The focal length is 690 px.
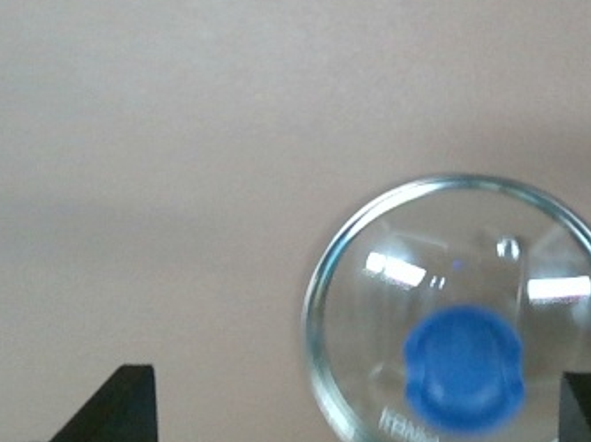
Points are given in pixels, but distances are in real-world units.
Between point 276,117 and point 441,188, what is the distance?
0.096m

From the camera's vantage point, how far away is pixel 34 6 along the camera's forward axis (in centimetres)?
39.2

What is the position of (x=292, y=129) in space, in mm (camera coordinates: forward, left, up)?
(371, 1, 49)

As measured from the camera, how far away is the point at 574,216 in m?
0.342

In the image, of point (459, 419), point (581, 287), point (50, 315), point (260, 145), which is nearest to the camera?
point (459, 419)

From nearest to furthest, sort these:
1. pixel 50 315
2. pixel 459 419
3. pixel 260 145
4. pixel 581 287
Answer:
pixel 459 419 < pixel 581 287 < pixel 260 145 < pixel 50 315

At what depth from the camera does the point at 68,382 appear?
0.427m

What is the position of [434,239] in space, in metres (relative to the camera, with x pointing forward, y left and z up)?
(0.361, -0.074, -0.010)

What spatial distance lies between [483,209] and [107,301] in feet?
0.714

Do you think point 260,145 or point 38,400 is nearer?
point 260,145

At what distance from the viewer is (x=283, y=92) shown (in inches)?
14.51

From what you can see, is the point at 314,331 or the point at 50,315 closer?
the point at 314,331

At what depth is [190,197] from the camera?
15.38 inches

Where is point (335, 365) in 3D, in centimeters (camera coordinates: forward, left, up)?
(38.6, -2.3, -7.8)

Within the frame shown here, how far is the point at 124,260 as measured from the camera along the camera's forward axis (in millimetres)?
406

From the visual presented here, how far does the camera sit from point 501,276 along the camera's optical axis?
35.6cm

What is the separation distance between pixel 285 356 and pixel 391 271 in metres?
0.077

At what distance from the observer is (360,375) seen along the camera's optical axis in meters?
0.384

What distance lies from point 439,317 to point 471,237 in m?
0.058

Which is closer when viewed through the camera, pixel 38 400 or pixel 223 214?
pixel 223 214

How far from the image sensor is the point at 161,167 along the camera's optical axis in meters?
0.391

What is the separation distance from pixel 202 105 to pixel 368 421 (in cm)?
19.6

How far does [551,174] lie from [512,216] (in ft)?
0.099
